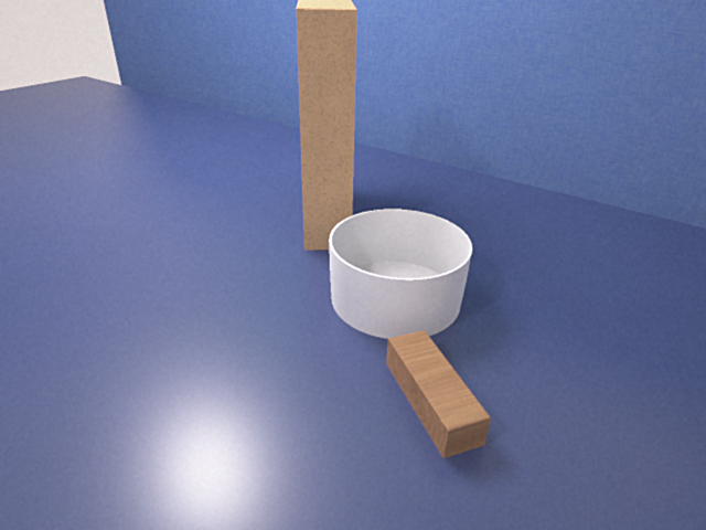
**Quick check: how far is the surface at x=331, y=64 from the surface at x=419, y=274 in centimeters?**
20.0

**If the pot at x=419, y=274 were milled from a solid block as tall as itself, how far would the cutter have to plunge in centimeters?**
5.4

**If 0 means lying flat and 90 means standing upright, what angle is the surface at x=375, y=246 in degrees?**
88

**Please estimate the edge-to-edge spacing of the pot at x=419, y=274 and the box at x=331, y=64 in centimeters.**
3.2

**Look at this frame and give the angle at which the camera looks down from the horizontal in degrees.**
32

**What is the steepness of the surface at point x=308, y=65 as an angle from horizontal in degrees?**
90

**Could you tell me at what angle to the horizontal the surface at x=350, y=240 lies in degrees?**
89

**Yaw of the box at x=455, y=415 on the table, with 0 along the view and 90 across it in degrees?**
21

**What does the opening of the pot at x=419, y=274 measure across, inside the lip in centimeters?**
11.4

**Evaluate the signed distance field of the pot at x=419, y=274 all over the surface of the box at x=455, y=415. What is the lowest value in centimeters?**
1.9

